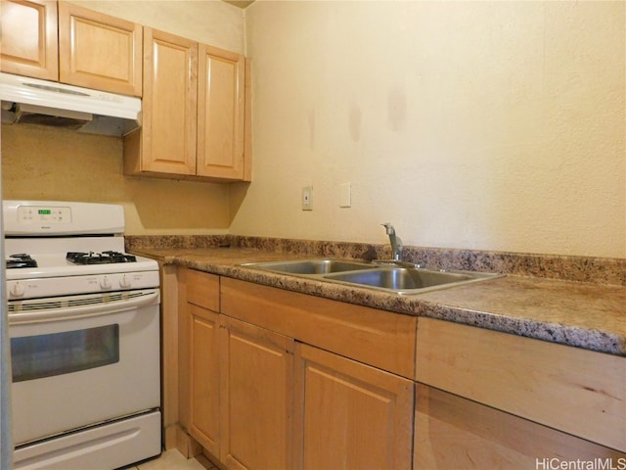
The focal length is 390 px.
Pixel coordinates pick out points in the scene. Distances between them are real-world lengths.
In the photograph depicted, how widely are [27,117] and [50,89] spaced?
24 centimetres

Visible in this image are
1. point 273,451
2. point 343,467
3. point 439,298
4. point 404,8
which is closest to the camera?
point 439,298

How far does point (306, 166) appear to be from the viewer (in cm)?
206

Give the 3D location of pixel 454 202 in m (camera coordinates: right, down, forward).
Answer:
(0.52, -0.12, 1.45)

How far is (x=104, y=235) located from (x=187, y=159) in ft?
1.94

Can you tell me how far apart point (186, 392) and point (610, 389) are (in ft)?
5.27

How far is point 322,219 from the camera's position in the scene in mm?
1979

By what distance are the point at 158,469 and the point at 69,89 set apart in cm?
170

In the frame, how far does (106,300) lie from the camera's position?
157 cm

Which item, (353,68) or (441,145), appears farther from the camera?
(353,68)

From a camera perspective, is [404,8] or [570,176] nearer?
[570,176]

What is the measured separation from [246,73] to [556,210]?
73.9 inches

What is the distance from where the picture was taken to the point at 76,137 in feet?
6.79

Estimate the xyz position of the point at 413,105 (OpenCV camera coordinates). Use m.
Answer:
(0.40, -0.52, 1.57)

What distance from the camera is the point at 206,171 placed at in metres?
2.22

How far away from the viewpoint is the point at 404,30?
1.59m

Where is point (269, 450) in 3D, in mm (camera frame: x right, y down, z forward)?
(-144, 711, 1294)

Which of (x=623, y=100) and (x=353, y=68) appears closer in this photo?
(x=623, y=100)

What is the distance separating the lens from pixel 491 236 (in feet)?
4.43

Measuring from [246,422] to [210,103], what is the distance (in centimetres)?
167

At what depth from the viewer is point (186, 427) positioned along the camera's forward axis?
69.7 inches

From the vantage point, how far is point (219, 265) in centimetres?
150

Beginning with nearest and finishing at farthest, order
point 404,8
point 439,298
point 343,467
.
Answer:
point 439,298, point 343,467, point 404,8
